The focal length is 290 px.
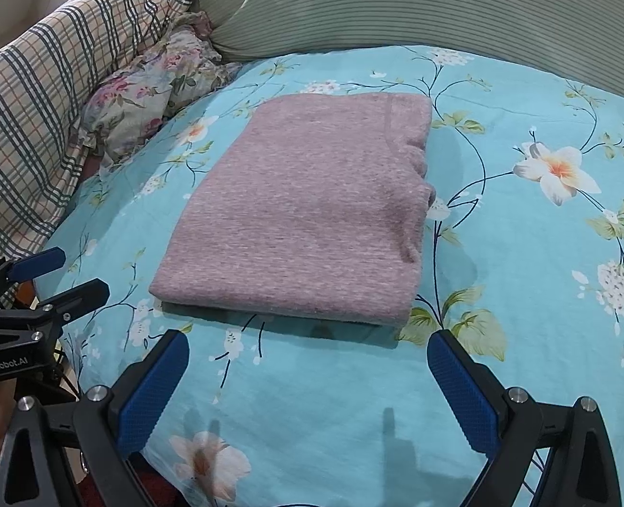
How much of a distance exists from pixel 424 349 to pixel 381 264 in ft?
0.215

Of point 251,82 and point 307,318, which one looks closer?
point 307,318

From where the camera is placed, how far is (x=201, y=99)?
59.3cm

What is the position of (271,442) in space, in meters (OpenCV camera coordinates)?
(-0.025, 0.121, 0.158)

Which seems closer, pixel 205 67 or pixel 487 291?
pixel 487 291

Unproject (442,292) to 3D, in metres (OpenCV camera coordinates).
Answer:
(0.097, 0.029, 0.202)

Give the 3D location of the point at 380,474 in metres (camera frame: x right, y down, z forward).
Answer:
(0.041, 0.130, 0.133)

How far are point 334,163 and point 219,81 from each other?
56.1 centimetres

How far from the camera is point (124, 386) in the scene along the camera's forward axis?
0.070 meters

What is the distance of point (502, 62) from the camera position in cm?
34.7

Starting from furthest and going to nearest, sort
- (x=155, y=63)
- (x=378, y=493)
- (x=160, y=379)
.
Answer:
(x=155, y=63)
(x=378, y=493)
(x=160, y=379)

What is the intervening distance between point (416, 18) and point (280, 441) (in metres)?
0.621

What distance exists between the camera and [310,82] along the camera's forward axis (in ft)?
1.494

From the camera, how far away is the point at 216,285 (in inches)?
8.36

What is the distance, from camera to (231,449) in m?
0.159

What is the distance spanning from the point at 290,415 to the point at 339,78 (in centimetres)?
49.0

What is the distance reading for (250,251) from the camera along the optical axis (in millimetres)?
226

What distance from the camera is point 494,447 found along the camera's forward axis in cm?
5.6

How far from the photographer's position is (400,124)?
0.266 metres

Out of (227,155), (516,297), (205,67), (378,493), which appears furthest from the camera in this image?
(205,67)

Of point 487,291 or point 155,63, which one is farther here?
point 155,63

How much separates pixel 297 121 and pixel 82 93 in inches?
20.56

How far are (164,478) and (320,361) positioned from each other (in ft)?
0.510
